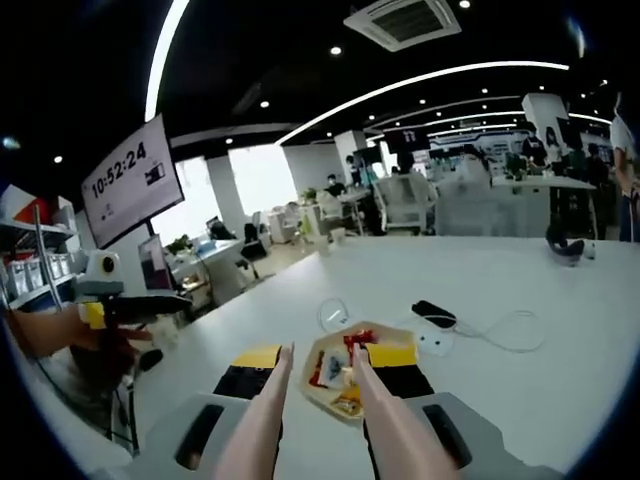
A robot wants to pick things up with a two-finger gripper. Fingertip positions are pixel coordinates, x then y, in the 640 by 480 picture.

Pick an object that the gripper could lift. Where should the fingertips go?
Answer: [[423, 329], [447, 307]]

